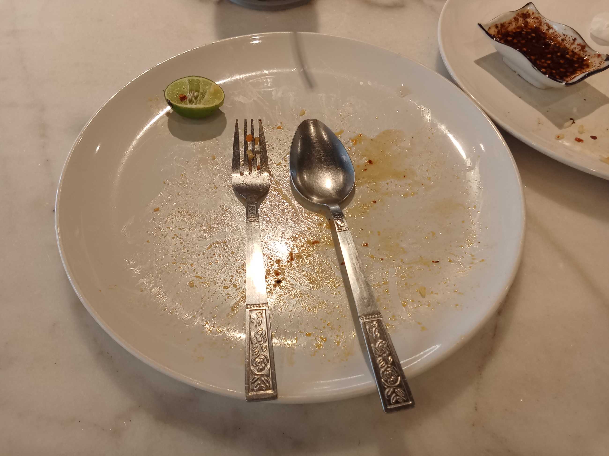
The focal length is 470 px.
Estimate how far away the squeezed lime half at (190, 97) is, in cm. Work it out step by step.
Edge pixels: (164, 97), (224, 97)
Real span ≈ 4.1 cm
Span in pixels = 224 − 164 = 60 px
Distance = focal length × real span / span in pixels = 470 × 4.1 / 60 = 32.1 cm
